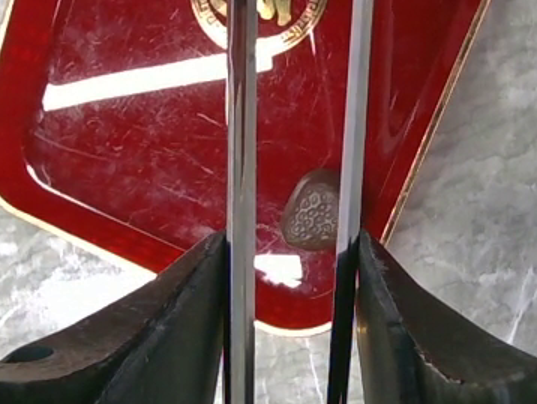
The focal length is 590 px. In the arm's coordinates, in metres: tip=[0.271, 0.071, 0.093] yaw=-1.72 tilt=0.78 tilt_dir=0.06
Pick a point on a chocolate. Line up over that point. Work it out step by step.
Chocolate: at (311, 214)
Where the gripper would land: (335, 202)
Offset right in the picture ~ -0.009 m
Offset up in the picture ~ -0.004 m
Picture right, in the arm's axes = (cos(yaw), sin(yaw)) = (cos(-1.72), sin(-1.72)) = (-0.149, -0.989)
Picture up, in the arm's axes = (-sin(yaw), cos(yaw)) = (0.989, -0.149)
Move = offset right * picture right + offset up * picture up = -0.009 * (-0.149, -0.989) + (-0.004) * (0.989, -0.149) = (-0.003, 0.009) m
New position = tip + move = (0.271, 0.071) + (-0.003, 0.009) = (0.268, 0.080) m
Length of the move = sqrt((-0.003)**2 + 0.009**2) = 0.009 m
Lined up before the move (within 0.02 m)? 0.009 < 0.02, so yes
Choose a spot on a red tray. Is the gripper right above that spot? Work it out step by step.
Red tray: at (101, 132)
Where the gripper would land: (335, 202)
Offset right in the picture ~ -0.101 m
Offset up in the picture ~ 0.023 m
Picture right, in the arm's axes = (cos(yaw), sin(yaw)) = (cos(-1.72), sin(-1.72)) = (-0.149, -0.989)
Picture up, in the arm's axes = (-sin(yaw), cos(yaw)) = (0.989, -0.149)
Move = offset right * picture right + offset up * picture up = -0.101 * (-0.149, -0.989) + 0.023 * (0.989, -0.149) = (0.038, 0.096) m
New position = tip + move = (0.271, 0.071) + (0.038, 0.096) = (0.309, 0.167) m
Length of the move = sqrt(0.038**2 + 0.096**2) = 0.103 m
Lined up (within 0.02 m)? 0.103 >= 0.02, so no
